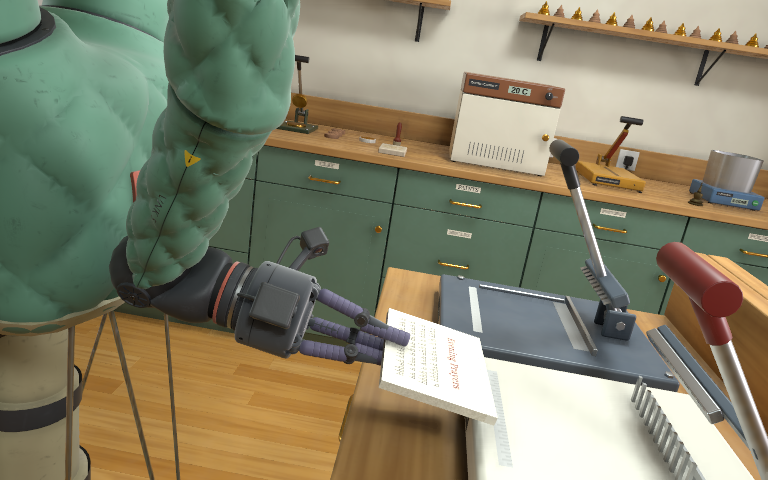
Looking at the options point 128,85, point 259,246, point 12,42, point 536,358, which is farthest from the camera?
point 259,246

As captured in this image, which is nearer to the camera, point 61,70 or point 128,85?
point 61,70

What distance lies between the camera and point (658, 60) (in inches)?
98.80

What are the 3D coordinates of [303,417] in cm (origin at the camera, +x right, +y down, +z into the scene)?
(-27.5, 60.6, 199.9)

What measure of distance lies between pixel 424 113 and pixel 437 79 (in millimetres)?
160

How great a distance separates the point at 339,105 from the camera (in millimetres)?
2631

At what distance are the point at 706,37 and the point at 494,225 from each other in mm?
1277

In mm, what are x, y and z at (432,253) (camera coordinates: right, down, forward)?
(184, 51, 2218)

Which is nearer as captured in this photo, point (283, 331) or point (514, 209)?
point (283, 331)

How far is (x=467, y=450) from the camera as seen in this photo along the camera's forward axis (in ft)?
1.807

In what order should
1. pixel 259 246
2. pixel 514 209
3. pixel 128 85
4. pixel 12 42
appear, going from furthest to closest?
pixel 259 246
pixel 514 209
pixel 128 85
pixel 12 42

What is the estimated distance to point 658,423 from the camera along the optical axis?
55.6cm

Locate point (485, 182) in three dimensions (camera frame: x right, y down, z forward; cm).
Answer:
(36.8, -20.9, 212.5)

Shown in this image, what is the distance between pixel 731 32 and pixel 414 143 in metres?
1.398

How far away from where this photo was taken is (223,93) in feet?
1.179

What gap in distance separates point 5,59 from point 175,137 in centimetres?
19.8

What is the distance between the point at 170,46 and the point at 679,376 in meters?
0.488

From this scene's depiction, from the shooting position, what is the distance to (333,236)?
7.327 feet

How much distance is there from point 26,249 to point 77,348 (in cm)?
191.1

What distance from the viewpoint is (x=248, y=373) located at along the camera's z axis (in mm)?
2205

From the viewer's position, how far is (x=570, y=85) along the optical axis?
2.574 meters

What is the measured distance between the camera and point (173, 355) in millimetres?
2245

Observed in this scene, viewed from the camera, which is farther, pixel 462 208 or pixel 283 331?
pixel 462 208
